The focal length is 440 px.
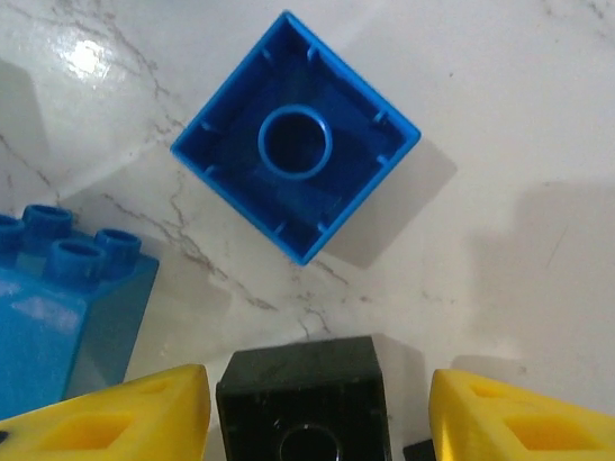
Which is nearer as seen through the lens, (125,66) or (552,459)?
(552,459)

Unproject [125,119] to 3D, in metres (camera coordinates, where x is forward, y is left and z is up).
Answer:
(0.100, 0.041, 0.025)

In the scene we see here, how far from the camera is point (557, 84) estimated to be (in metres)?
0.095

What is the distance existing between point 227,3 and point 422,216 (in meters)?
0.064

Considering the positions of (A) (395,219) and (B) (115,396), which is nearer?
(B) (115,396)

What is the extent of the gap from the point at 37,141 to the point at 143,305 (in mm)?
45

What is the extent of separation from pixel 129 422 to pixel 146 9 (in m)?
0.083

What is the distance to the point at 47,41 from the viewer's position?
0.322 ft

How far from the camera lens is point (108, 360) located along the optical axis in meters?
0.093

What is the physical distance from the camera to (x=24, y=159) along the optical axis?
102 mm

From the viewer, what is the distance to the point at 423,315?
4.10 inches

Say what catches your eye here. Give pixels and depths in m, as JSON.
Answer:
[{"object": "black lego", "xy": [303, 418], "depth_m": 0.086}, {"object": "upturned blue lego", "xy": [296, 138], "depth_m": 0.088}]

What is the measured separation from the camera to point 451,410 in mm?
80

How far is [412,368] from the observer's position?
0.106m

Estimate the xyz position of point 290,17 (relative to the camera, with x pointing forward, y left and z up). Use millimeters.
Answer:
(73, 3, 35)

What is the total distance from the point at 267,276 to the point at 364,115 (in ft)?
0.140

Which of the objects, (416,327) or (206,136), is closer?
(206,136)

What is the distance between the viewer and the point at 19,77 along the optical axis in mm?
100
